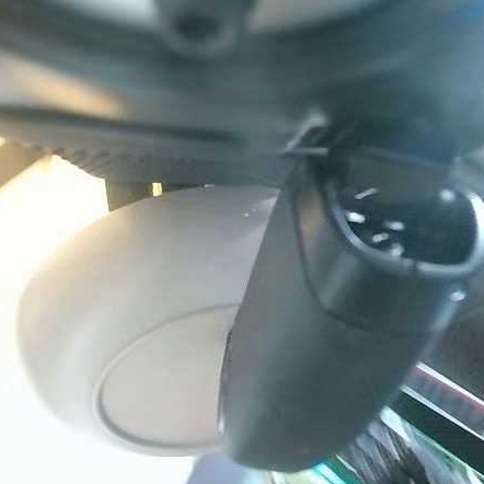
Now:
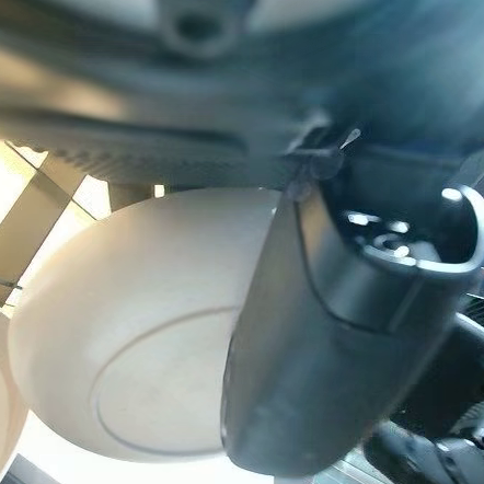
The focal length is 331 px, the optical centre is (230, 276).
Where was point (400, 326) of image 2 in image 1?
on the gripper
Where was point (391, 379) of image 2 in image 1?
on the gripper
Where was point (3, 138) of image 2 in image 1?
on the gripper
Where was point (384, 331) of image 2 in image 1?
on the gripper
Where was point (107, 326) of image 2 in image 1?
moved
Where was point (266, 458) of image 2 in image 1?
on the gripper
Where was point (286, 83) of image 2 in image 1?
on the gripper
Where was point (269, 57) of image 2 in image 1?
on the gripper
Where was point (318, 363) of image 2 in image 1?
on the gripper
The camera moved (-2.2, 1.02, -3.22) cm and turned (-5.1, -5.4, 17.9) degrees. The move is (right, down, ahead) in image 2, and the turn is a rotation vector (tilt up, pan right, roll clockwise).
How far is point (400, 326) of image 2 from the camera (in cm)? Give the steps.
Same point in image 1: it moves with the camera, so can't triangulate
Depth ≈ 6.1 cm
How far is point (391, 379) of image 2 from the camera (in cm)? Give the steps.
Same point in image 1: it moves with the camera, so can't triangulate
Depth ≈ 6.7 cm
